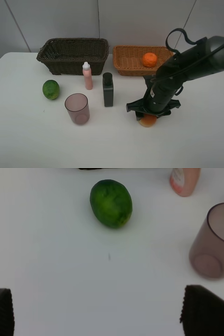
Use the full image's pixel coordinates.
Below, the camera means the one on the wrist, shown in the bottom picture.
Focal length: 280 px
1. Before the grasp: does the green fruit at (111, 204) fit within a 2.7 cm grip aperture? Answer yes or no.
no
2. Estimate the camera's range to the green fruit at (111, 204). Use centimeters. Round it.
I'd say 42 cm.
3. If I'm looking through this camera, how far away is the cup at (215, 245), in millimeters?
I'd estimate 337 mm.
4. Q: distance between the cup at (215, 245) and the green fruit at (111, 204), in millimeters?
I'd say 156 mm.
